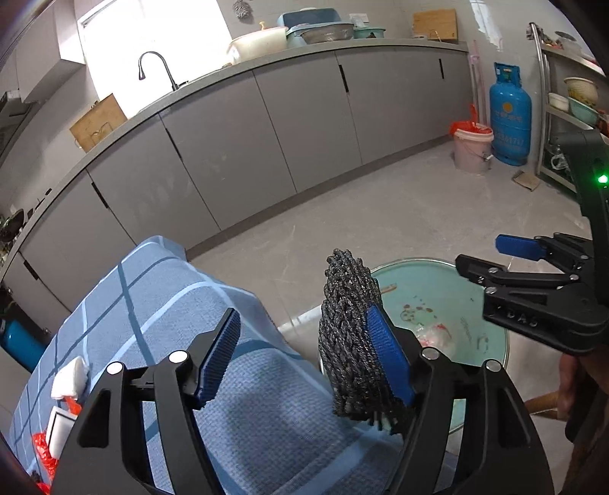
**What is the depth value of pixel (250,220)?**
roughly 115.3 cm

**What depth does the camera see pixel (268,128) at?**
roughly 92.1 cm

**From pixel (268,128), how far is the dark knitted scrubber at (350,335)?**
roughly 99.6 cm

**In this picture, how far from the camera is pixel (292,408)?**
roughly 11.4 cm

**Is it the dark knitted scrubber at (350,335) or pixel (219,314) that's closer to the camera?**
the dark knitted scrubber at (350,335)

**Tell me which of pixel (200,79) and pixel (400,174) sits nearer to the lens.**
pixel (200,79)

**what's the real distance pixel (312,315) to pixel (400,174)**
roughly 92.6 cm

